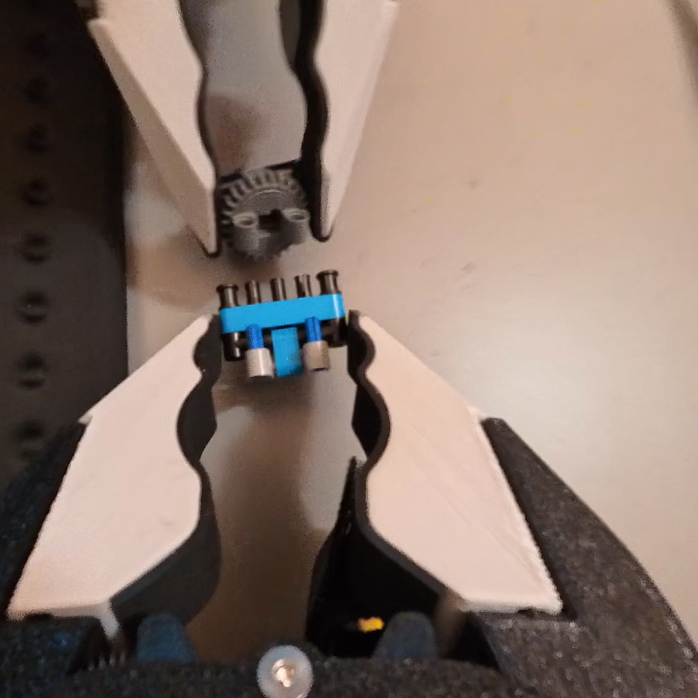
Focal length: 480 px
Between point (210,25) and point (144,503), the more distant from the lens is point (210,25).
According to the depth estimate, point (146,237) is 7.0 in from the camera.
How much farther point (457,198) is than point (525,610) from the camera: 5.5 in.
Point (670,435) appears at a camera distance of 7.3 in.
